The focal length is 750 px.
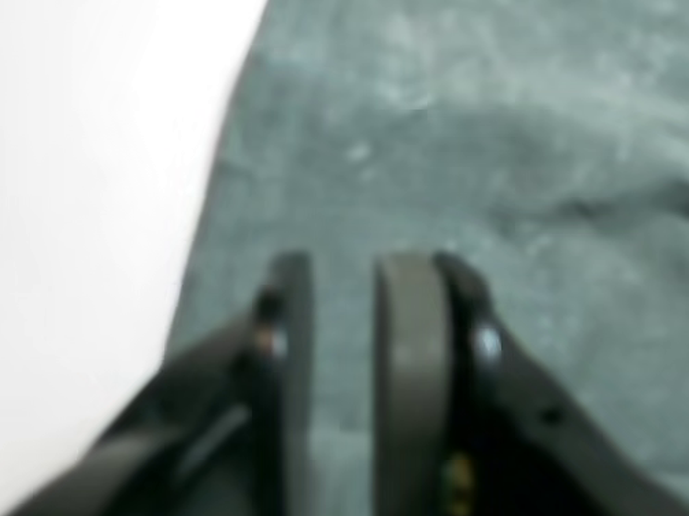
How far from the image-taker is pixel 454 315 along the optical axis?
0.100 metres

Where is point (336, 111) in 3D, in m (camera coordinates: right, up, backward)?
(-0.002, 0.035, -0.186)

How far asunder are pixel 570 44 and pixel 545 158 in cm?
3.6

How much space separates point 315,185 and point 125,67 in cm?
5.8

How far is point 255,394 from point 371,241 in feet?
0.305

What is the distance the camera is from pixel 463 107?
189 mm

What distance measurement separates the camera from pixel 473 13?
7.99 inches

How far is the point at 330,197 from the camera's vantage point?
7.14 inches

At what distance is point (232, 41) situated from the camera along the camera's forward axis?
0.650 feet

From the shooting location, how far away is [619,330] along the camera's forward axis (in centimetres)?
18.3

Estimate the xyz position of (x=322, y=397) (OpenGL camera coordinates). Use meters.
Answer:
(-0.005, -0.033, -0.170)

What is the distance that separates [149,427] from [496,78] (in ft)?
0.471

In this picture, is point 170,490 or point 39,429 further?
point 39,429

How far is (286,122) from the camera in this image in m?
0.185

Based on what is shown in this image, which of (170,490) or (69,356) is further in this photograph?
(69,356)

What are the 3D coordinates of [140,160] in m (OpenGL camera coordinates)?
(-0.050, 0.023, -0.188)

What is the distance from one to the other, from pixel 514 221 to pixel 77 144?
4.28 inches

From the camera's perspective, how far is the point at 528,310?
18.0 centimetres

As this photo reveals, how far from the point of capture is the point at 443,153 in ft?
0.606
